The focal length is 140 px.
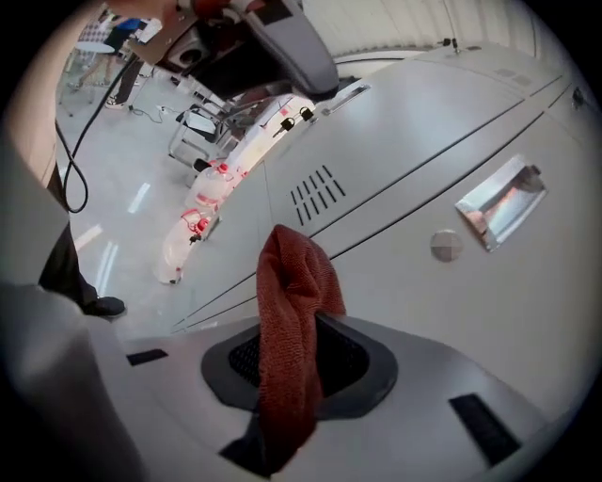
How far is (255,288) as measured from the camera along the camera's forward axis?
17.9cm

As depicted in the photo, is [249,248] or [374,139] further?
[249,248]

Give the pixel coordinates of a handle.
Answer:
(499, 201)

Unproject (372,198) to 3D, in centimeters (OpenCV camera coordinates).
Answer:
(6.5, -3.9, 12.0)

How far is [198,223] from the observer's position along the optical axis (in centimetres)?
60.2

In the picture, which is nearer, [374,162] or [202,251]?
[374,162]

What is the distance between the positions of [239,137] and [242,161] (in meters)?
1.200

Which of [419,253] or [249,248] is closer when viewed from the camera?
[419,253]

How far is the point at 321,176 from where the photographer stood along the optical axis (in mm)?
170

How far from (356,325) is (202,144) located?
254.2 centimetres

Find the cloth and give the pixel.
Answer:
(293, 329)

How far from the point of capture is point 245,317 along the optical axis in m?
0.175

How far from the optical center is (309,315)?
91mm

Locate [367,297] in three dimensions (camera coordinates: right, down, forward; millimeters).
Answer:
(49, 43, 98)

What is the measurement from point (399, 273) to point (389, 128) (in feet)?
0.546

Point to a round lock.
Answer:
(446, 245)

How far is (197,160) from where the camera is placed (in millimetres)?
1110

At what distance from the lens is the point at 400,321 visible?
3.09 inches

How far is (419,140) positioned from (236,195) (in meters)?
0.376

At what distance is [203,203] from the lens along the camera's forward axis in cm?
103.4
